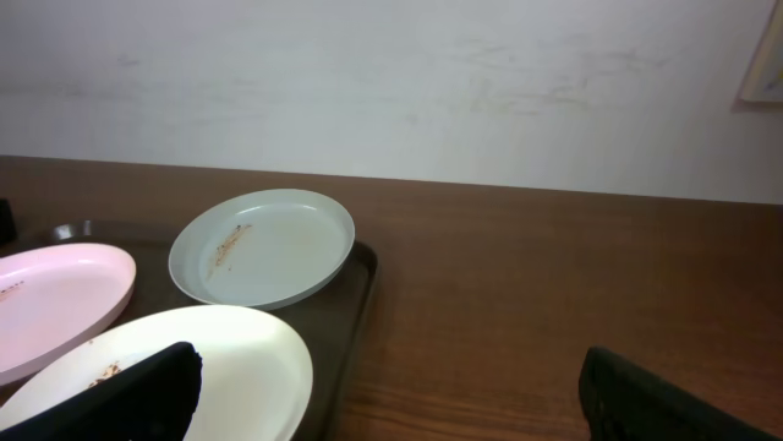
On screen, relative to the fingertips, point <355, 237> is higher.
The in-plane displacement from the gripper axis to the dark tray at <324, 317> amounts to 5.9 centimetres to the left and 15.9 centimetres down.
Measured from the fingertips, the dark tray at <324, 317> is 27.5 centimetres away.
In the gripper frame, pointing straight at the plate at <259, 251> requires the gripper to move down.
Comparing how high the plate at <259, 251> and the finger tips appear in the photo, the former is higher.
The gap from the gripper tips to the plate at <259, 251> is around 37.2 centimetres.
